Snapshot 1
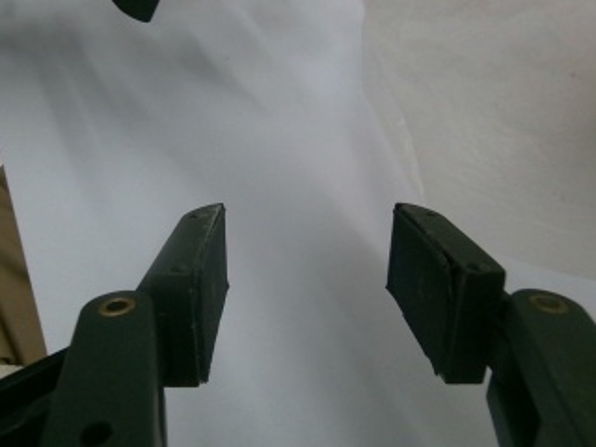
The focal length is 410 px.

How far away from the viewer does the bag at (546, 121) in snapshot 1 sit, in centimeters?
I'd estimate 19.3 centimetres.
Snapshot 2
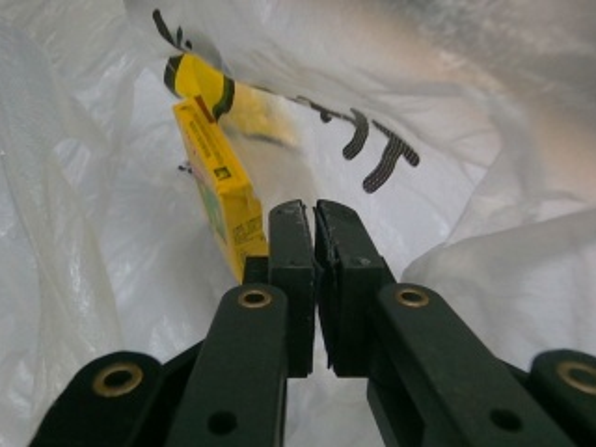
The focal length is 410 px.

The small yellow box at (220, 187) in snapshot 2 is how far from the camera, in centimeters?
I'd say 17.0 centimetres.
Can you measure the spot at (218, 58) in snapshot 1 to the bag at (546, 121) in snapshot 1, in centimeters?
The distance is about 18.5 centimetres.
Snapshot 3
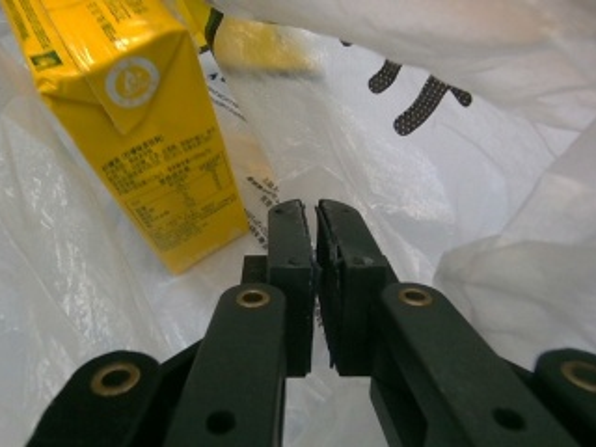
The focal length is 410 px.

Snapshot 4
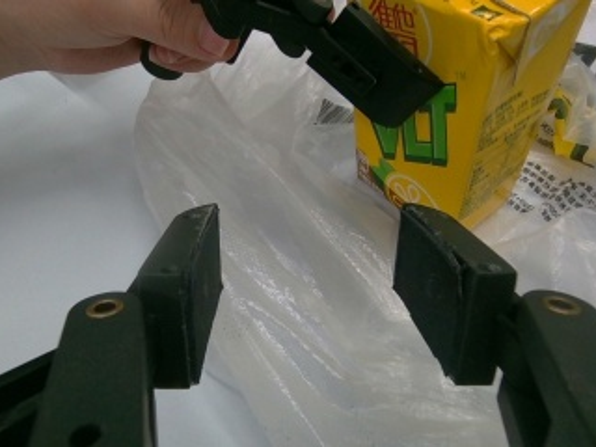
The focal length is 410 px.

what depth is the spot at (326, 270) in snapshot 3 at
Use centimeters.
It's about 8.9 centimetres away.
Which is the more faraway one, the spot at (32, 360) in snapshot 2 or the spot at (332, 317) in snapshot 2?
I'd go with the spot at (32, 360) in snapshot 2.
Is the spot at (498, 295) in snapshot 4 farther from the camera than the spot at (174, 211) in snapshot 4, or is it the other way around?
The spot at (174, 211) in snapshot 4 is farther.
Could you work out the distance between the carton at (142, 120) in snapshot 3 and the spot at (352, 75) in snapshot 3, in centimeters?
~16.0 centimetres
